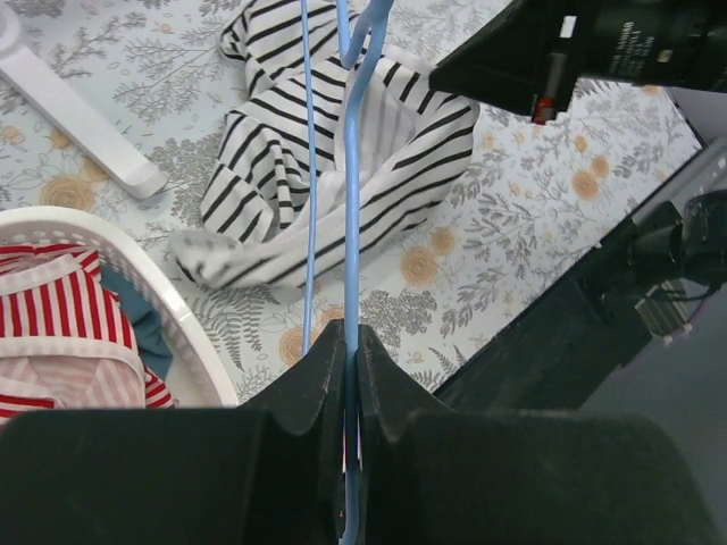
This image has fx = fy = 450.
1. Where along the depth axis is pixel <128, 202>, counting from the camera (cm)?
about 38.8 centimeters
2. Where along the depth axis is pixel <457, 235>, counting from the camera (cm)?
about 48.3 centimeters
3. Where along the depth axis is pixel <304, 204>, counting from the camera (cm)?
about 39.4 centimeters
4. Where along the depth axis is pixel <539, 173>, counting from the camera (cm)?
about 53.3 centimeters
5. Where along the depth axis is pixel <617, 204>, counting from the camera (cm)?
about 56.4 centimeters
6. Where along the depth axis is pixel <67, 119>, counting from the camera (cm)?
about 36.6 centimeters
